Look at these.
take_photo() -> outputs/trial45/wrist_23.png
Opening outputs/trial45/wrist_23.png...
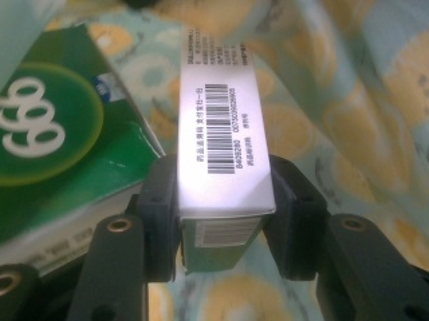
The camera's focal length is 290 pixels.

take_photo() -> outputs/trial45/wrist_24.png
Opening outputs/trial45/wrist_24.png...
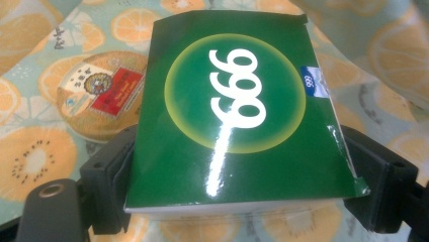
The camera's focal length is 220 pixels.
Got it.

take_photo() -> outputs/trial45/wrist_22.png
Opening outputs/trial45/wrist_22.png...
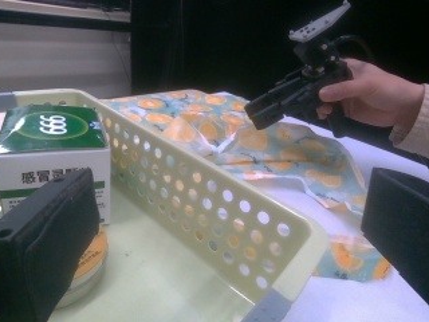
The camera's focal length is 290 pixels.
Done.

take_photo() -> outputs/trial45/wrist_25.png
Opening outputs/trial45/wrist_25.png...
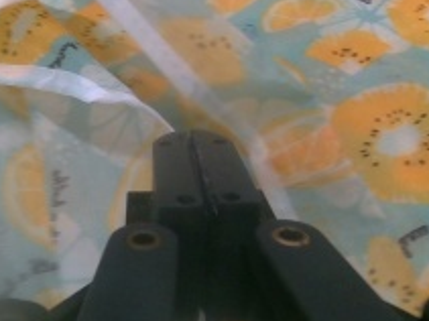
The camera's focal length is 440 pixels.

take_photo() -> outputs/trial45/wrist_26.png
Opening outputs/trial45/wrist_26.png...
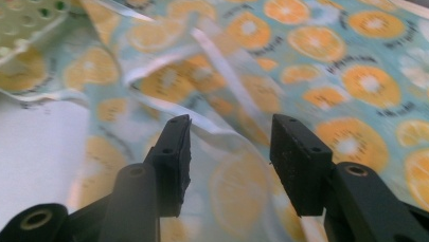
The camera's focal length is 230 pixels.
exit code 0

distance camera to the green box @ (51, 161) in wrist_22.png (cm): 20.1
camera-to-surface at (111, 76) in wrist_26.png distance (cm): 19.2
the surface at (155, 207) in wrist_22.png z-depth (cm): 26.2
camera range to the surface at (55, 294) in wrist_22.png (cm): 6.6
